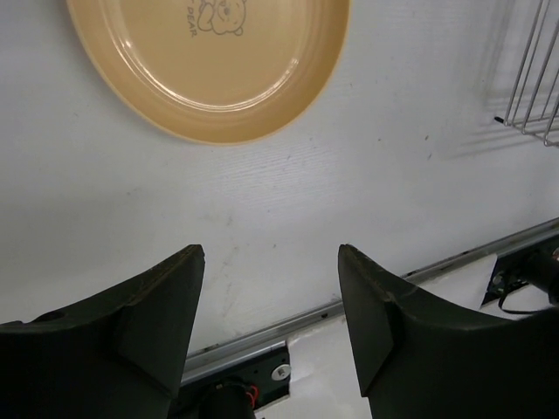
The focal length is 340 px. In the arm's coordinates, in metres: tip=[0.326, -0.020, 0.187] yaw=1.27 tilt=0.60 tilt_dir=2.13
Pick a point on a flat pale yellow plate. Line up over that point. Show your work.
Flat pale yellow plate: pixel (209, 71)
Going straight down, the gripper lands at: (192, 153)
Gap right in the image ≈ 0.018 m
Gap up in the image ≈ 0.066 m
Image right, in the arm's axes = (cos(yaw), sin(yaw)) = (cos(1.27), sin(1.27)) = (0.296, 0.955)
Image up, in the arm's axes = (-sin(yaw), cos(yaw)) = (-0.955, 0.296)
Move = gap right × image right + gap up × image up = 0.018 × (0.296, 0.955) + 0.066 × (-0.955, 0.296) = (-0.058, 0.037) m
Goal = tip + move = (0.326, -0.020) + (-0.058, 0.037) = (0.268, 0.017) m
Length of the move = √((-0.058)² + 0.037²) = 0.069 m
Lined up before moving (within 0.02 m)? 0.069 ≥ 0.02, so no
